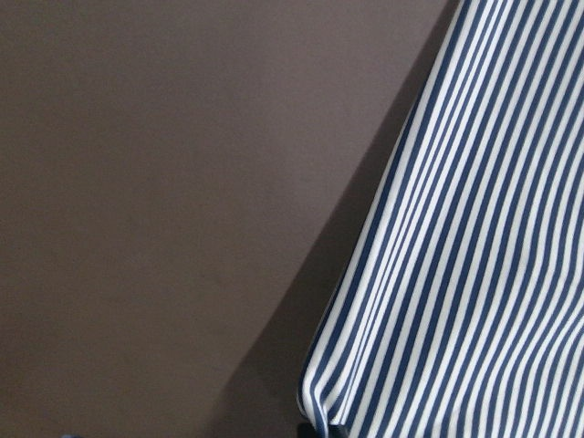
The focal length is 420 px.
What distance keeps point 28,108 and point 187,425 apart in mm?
152

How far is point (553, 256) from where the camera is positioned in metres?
0.199

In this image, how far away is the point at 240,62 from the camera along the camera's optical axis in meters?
0.184

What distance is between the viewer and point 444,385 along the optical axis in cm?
19.3

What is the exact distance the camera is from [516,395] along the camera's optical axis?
20.1 centimetres

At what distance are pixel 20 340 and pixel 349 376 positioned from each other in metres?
0.141

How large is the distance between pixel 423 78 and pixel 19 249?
19.1 centimetres

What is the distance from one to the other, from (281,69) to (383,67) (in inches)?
1.79

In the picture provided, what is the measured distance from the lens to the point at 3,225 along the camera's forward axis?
179 mm

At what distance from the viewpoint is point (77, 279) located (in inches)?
7.11

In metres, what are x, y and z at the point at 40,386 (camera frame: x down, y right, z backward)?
(0.071, -0.107, -0.180)

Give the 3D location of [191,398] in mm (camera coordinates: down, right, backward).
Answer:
(77, -44, -184)

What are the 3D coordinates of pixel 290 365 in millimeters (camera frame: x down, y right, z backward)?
(64, -1, -187)

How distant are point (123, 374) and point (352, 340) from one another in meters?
0.099

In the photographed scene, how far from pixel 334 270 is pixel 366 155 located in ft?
0.174

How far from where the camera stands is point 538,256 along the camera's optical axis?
0.651 feet

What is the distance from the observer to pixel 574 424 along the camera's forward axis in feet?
0.666

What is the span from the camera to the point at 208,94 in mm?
184
